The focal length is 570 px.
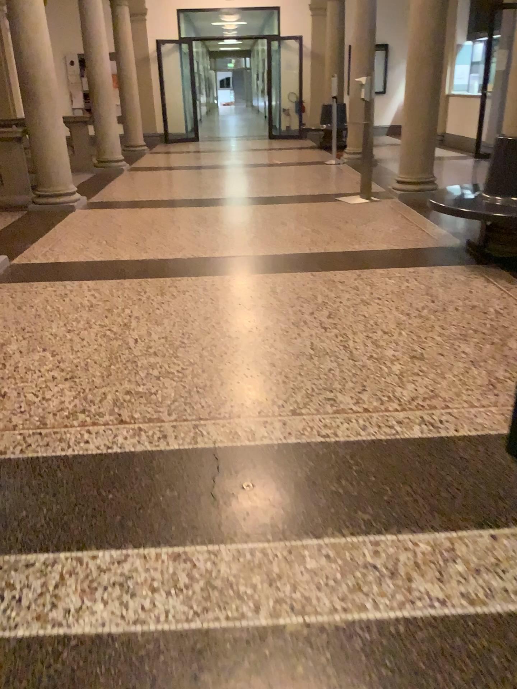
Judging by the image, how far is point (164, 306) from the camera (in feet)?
11.7

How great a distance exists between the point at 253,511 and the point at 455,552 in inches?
24.3

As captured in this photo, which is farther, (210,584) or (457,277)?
(457,277)

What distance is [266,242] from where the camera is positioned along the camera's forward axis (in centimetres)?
485

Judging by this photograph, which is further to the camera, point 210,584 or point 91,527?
point 91,527

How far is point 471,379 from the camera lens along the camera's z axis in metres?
2.61

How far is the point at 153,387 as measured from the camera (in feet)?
8.59

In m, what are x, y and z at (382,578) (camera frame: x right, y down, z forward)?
(0.34, 0.66, 1.58)

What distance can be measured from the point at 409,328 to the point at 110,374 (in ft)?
5.26

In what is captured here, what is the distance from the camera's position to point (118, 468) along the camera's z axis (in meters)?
2.07

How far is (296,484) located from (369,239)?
3.29m

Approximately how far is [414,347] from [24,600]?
2.09 metres

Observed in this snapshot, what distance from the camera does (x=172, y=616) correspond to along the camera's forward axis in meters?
1.48

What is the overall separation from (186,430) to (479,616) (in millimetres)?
1233

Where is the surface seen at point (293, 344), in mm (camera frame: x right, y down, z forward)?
(189, 39, 2990)

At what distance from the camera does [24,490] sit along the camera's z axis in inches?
77.9

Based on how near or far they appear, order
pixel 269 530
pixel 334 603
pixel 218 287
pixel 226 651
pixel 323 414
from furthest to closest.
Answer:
pixel 218 287 > pixel 323 414 > pixel 269 530 > pixel 334 603 > pixel 226 651

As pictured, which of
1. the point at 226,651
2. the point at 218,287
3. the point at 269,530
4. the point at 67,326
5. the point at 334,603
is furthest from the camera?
the point at 218,287

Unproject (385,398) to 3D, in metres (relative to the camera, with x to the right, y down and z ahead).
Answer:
(0.55, 0.26, 2.47)

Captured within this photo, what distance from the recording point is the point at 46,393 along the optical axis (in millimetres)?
2598

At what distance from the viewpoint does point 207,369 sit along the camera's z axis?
277cm

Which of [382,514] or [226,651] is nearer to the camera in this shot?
[226,651]

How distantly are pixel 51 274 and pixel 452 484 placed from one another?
11.0ft
